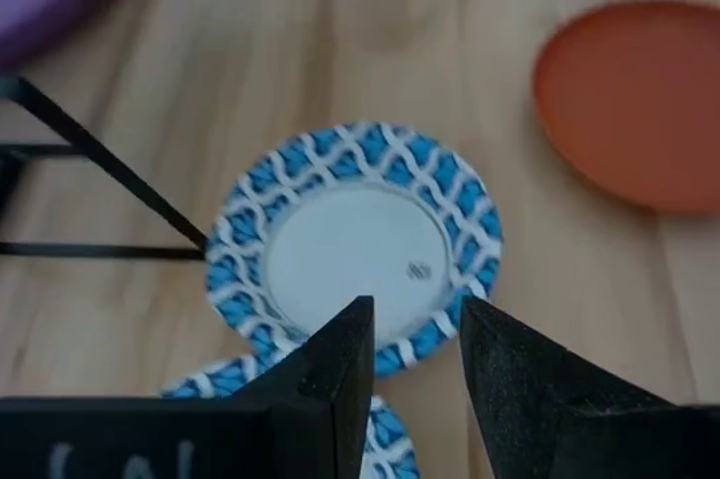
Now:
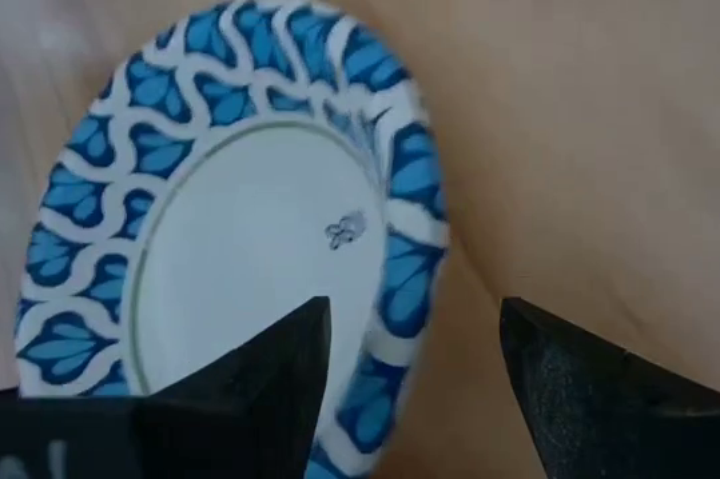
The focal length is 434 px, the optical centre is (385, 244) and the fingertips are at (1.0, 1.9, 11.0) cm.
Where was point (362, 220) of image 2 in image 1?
[429, 272]
